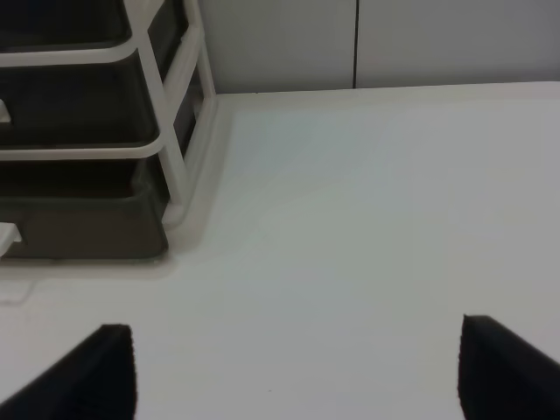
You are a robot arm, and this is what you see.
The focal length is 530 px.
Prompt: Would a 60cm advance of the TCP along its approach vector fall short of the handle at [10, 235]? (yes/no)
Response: No

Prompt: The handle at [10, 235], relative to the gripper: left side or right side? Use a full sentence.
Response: From the hand's current position, the handle at [10, 235] is to the left.

